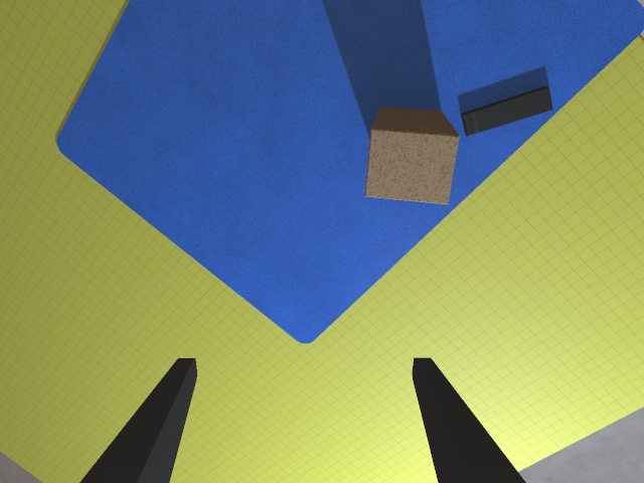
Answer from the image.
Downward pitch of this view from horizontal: 66 deg
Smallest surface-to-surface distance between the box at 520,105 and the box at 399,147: 0.017m
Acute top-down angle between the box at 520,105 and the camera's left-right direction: 20 deg
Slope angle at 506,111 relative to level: 0 deg
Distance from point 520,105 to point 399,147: 0.164m
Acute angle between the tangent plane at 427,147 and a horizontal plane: 0 deg
